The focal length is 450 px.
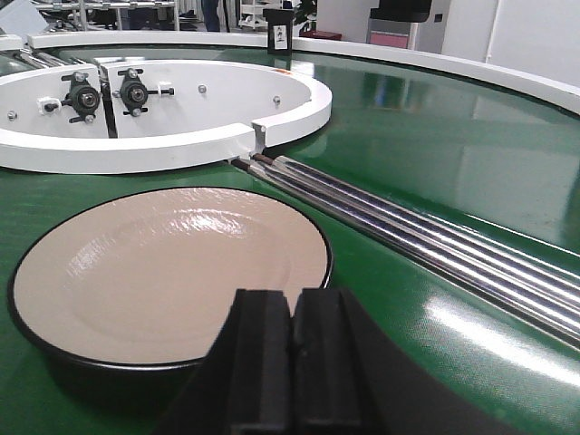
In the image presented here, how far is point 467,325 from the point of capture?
0.333m

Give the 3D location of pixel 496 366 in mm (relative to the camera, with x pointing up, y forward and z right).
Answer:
(-107, 299, 137)

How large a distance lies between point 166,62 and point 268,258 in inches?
32.55

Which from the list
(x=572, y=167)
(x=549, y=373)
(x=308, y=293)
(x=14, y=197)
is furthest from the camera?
(x=572, y=167)

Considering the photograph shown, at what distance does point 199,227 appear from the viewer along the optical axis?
396 mm

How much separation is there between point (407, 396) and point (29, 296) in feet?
0.917

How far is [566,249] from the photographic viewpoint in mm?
443

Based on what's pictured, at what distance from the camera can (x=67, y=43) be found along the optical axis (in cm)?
137.6

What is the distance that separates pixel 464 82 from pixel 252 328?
46.14 inches

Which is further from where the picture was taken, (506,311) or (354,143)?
(354,143)

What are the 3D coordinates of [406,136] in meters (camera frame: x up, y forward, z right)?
(0.113, 0.749, 0.196)

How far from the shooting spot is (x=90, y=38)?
1.421 metres

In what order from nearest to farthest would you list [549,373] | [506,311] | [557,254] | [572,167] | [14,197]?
1. [549,373]
2. [506,311]
3. [557,254]
4. [14,197]
5. [572,167]

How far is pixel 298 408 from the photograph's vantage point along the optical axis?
0.077m

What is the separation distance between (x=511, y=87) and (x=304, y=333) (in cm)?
115.2

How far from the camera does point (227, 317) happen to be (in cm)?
10.1

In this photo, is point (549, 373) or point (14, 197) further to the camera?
point (14, 197)

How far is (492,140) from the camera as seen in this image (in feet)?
2.418

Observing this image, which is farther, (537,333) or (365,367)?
(537,333)

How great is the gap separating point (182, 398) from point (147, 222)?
0.333m

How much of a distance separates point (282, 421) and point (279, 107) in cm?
97.0

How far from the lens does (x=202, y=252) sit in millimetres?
368

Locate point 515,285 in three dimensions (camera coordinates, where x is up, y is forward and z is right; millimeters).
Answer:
(-69, 380, 190)
